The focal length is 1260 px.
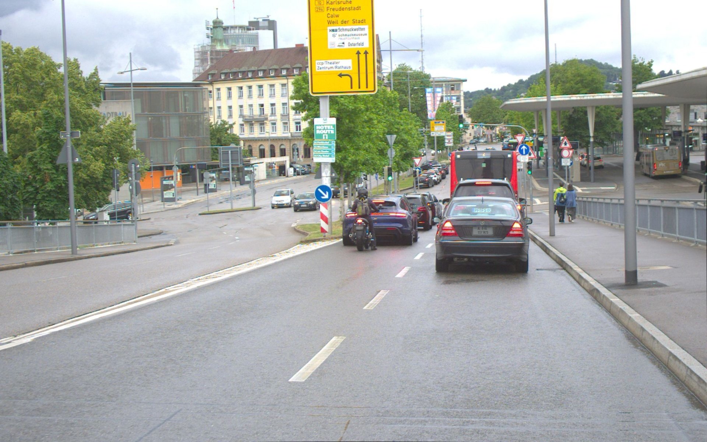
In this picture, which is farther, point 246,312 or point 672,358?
point 246,312

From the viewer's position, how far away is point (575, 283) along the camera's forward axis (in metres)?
20.4

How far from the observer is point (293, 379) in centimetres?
1008

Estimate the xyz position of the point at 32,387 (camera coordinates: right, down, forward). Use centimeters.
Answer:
(-239, 128, 947)

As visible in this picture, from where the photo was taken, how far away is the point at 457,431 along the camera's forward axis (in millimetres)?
8015

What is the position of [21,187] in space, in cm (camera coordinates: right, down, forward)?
(-1006, -88, 3856)

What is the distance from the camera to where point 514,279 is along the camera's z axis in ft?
70.2

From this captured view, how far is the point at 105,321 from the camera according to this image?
47.0 feet

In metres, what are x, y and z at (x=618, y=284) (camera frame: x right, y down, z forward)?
(3.85, 0.96, 18.14)

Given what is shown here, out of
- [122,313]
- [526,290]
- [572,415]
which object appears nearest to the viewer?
[572,415]

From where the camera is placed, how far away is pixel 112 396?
9111 millimetres

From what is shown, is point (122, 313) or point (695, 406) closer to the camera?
point (695, 406)

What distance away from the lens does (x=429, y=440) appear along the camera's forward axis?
24.9 ft

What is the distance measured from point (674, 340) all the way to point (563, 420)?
3.62m

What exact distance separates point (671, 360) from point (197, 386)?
4.20 m

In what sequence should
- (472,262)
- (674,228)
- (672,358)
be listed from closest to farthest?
(672,358)
(472,262)
(674,228)

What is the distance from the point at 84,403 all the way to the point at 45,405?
29cm

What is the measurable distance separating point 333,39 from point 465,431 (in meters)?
35.9

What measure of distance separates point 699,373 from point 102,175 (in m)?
65.3

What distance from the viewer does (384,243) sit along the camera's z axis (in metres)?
32.5

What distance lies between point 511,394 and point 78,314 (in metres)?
7.53

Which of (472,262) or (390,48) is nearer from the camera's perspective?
(472,262)

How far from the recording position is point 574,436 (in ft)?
25.7
